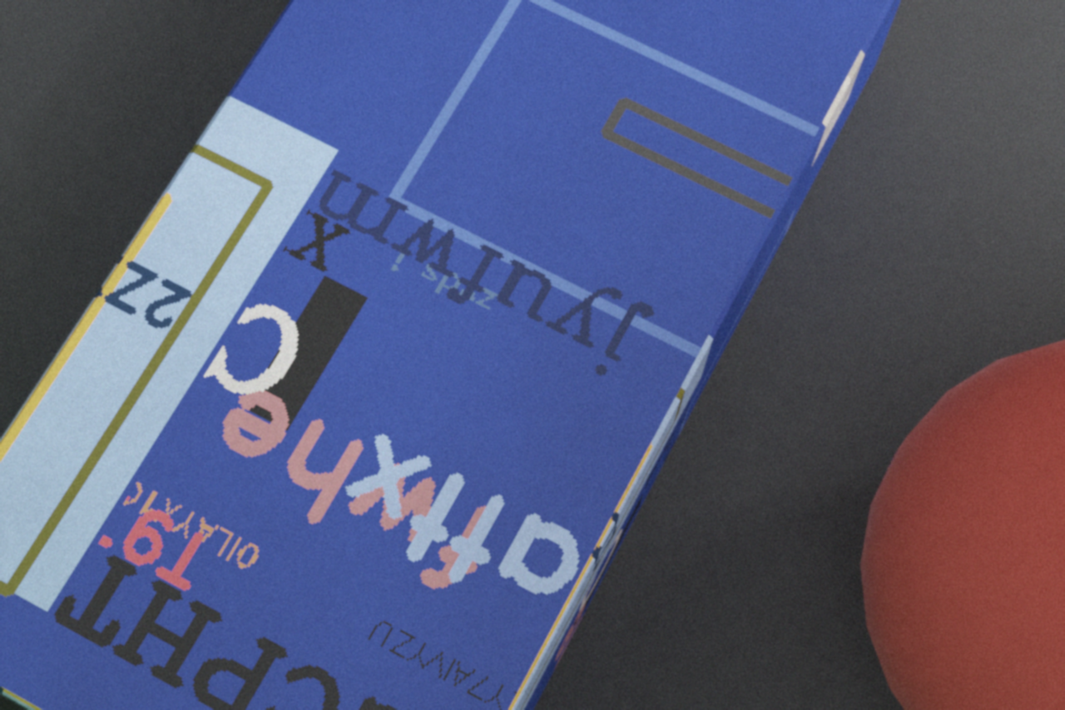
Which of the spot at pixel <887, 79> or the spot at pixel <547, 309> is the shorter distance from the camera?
The spot at pixel <547, 309>
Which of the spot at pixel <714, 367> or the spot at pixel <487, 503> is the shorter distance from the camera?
The spot at pixel <487, 503>
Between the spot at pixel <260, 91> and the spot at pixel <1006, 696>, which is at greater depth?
The spot at pixel <260, 91>
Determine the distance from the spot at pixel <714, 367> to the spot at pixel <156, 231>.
0.099 m
